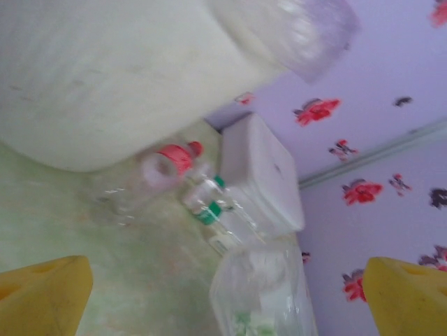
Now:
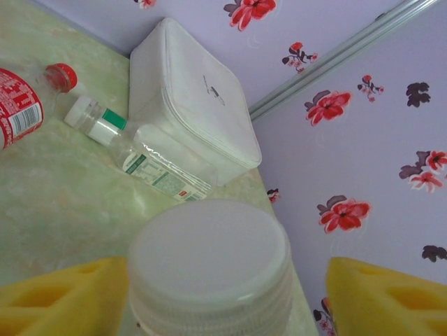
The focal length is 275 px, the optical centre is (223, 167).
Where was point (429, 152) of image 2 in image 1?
[443, 247]
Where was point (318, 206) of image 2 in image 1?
[344, 276]
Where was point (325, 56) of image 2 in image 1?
[364, 152]
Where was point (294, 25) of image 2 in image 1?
[342, 128]
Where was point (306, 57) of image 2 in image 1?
[349, 150]
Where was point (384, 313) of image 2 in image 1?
on the gripper
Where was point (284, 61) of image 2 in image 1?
[330, 151]
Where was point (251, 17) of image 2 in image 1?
[311, 119]
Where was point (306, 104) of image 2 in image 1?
[344, 187]
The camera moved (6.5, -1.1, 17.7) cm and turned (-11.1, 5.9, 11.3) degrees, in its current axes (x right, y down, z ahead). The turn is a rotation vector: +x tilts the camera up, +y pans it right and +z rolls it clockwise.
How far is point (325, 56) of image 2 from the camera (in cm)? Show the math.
In image 1: (364, 152)
Lens distortion: small
With the camera's turn undone = (364, 152) rotated by (11.1, -5.9, -11.3) degrees = (324, 75)
Parallax in y = 75 − 56 = 19 px
Pixels from centre = 75 − 167 = -92 px
Depth = (focal length × move down − pixels from centre × move ahead) ÷ parallax = (275 × (-1.1) − (-92) × 17.7) ÷ 19 = (-302.5 − (-1628.4)) ÷ 19 = 1325.9 ÷ 19 = 69.8 cm
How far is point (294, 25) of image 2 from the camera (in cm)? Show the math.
In image 1: (342, 128)
Lens distortion: small
With the camera's turn undone = (342, 128) rotated by (11.1, -5.9, -11.3) degrees = (300, 54)
Parallax in y = 54 − 25 = 29 px
Pixels from centre = 54 − 167 = -113 px
Depth = (focal length × move down − pixels from centre × move ahead) ÷ parallax = (275 × (-1.1) − (-113) × 17.7) ÷ 29 = (-302.5 − (-2000.1)) ÷ 29 = 1697.6 ÷ 29 = 58.5 cm
